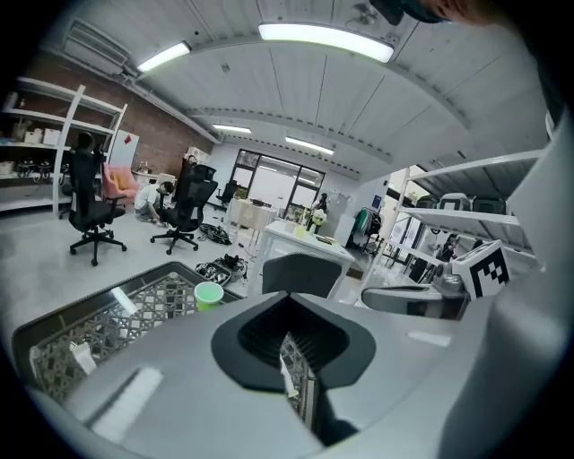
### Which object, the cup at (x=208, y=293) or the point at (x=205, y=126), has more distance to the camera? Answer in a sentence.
Of the cup at (x=208, y=293) and the point at (x=205, y=126), the camera is farther from the point at (x=205, y=126).

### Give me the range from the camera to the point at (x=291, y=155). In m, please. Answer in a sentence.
The distance between the camera and the point at (x=291, y=155) comes out to 4.49 meters.

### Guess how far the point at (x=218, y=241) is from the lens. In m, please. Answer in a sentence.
From where the picture was taken, the point at (x=218, y=241) is about 2.23 meters away.

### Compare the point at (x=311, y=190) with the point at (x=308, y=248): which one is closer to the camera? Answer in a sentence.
Of the point at (x=311, y=190) and the point at (x=308, y=248), the one in front from the camera's view is the point at (x=308, y=248).

